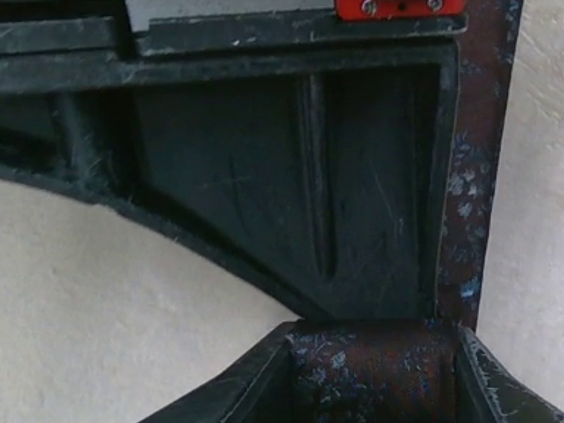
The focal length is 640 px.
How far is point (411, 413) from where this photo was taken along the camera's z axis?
0.126 metres

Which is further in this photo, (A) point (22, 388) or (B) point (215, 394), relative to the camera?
(A) point (22, 388)

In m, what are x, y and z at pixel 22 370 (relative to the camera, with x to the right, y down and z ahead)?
(-0.068, 0.043, 0.183)

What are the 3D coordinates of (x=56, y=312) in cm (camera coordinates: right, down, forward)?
(-6.0, 2.8, 18.5)

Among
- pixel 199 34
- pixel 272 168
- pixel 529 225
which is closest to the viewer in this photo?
pixel 199 34

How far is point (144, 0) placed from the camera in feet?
0.312

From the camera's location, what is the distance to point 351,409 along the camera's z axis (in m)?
0.128

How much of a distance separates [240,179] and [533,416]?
0.068 meters

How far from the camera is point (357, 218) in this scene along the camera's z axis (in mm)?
128

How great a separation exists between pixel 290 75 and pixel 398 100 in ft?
0.068

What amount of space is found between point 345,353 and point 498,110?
0.256 ft

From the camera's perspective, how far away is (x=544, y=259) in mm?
167

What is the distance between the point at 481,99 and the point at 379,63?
68 millimetres

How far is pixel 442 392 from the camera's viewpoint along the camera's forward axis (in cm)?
12.5

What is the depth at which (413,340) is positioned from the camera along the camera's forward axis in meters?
0.132

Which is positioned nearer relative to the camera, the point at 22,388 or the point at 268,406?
the point at 268,406

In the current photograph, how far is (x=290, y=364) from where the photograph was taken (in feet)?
0.418

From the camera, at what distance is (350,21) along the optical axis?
9.7 centimetres

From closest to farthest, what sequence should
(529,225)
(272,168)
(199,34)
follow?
(199,34), (272,168), (529,225)

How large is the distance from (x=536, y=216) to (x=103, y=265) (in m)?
0.122

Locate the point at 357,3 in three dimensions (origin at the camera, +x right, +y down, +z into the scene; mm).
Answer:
(11, -31, 95)
